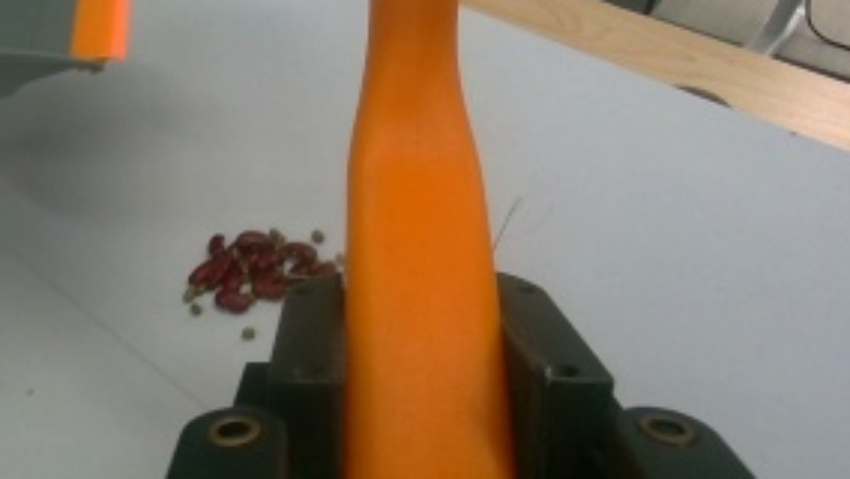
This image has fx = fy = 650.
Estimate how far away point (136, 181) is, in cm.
31.6
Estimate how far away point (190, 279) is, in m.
0.274
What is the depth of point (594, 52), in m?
0.418
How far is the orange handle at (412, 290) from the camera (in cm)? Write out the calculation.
Physical span ≈ 2.2 cm
Edges: (345, 290), (498, 290)
Span in the image = 498 − 345 = 153 px
Depth = focal length × physical span ÷ span in the image = 650 × 2.2 ÷ 153 = 9.3 cm
